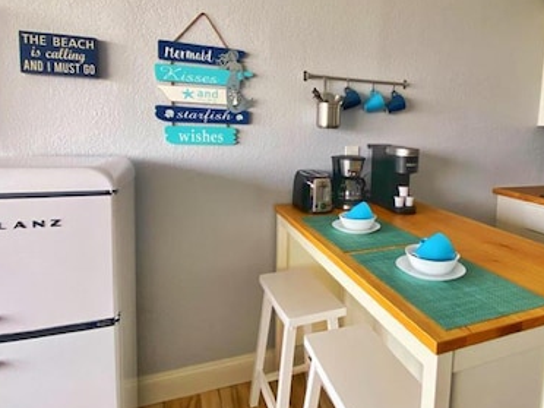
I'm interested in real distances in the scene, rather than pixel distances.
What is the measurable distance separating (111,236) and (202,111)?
74cm

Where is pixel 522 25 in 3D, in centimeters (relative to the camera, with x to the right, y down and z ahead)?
(156, -112, 204)

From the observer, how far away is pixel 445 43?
6.44ft

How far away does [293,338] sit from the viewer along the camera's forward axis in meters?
1.46

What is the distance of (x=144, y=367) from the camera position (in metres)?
1.94

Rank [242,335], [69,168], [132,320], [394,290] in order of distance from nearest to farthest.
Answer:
[394,290] < [69,168] < [132,320] < [242,335]

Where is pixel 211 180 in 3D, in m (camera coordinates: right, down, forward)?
(-0.25, -0.12, 1.84)

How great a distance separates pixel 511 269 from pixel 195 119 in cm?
138

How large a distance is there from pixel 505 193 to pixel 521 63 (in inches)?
33.0

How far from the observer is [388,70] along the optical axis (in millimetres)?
1908

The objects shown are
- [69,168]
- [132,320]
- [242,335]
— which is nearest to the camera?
[69,168]

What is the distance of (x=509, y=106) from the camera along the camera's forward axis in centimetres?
215

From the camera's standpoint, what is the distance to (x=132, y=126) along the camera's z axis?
5.63 ft

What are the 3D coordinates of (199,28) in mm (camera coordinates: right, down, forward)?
(-297, -768, 1689)

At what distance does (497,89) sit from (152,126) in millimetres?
1957

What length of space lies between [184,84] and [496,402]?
62.2 inches

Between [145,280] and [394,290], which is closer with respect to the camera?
[394,290]

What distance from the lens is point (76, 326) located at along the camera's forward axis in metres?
1.25

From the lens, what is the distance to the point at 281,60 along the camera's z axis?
1779 mm

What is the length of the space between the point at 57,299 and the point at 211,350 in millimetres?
954

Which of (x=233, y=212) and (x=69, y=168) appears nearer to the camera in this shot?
(x=69, y=168)

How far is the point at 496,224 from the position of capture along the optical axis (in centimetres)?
230
